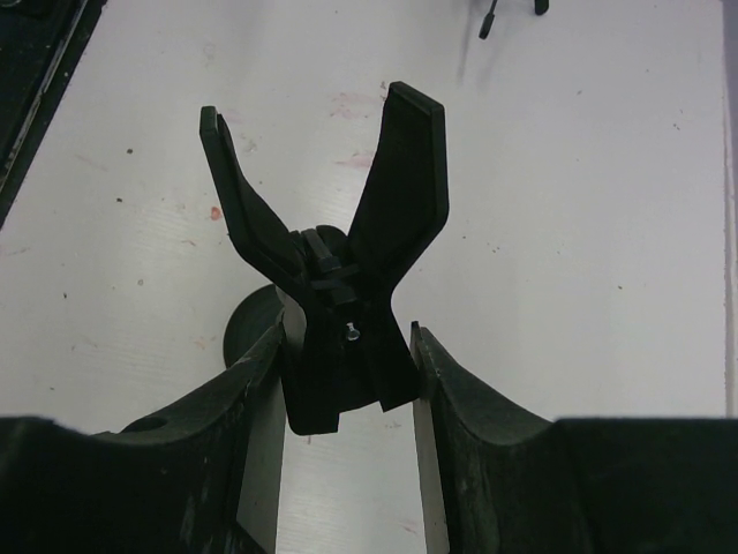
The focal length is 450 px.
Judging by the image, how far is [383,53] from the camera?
48.1cm

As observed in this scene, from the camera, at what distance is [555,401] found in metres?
0.43

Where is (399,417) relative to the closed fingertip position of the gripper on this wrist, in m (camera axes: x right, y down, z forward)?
(0.030, 0.101, 0.248)

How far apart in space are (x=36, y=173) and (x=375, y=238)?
0.41 metres

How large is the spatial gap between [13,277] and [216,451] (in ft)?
1.31

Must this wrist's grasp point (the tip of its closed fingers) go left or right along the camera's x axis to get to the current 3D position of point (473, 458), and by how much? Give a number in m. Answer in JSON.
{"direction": "right", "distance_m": 0.017}

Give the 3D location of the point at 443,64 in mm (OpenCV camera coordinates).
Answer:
(78, -236, 494)

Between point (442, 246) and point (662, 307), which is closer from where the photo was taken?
point (442, 246)

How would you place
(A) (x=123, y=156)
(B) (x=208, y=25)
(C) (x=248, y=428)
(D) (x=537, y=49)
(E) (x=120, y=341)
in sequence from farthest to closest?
(D) (x=537, y=49) → (B) (x=208, y=25) → (A) (x=123, y=156) → (E) (x=120, y=341) → (C) (x=248, y=428)

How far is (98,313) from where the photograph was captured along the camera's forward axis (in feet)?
1.20

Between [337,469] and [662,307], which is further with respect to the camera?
[662,307]

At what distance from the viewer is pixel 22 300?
35.8 cm

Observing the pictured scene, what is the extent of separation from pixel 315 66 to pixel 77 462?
0.48 m

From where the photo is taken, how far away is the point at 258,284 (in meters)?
0.40

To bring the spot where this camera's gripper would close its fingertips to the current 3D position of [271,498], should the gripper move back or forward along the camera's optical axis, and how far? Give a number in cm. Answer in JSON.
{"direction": "back", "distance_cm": 5.2}

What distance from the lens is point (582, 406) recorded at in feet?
1.42

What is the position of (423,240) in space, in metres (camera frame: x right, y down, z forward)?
(0.010, -0.008, 0.092)

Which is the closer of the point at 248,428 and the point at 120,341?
the point at 248,428

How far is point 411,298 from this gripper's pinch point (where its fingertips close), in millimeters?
278

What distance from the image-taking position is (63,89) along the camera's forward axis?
1.332 feet

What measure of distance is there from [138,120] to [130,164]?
44 millimetres

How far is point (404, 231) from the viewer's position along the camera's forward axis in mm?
97

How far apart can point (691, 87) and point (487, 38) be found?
0.28 m

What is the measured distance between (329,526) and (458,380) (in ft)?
1.07

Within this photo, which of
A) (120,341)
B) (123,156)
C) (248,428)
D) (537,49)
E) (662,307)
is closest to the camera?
(248,428)

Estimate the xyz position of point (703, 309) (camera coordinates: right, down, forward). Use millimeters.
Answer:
(362, 33, 488)

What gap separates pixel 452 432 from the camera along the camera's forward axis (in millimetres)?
67
